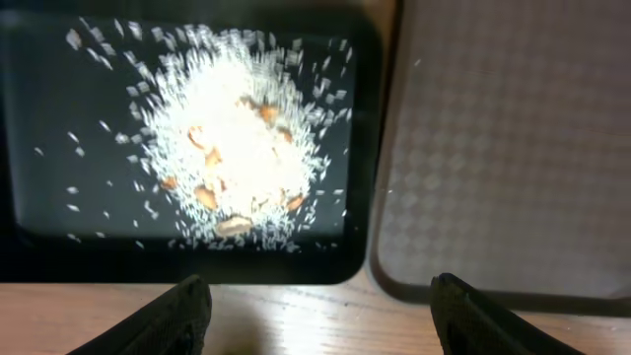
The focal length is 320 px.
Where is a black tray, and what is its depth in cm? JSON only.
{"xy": [42, 256], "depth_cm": 23.6}
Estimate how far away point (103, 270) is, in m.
0.224
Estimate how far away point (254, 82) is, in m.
0.236
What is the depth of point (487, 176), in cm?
26.8
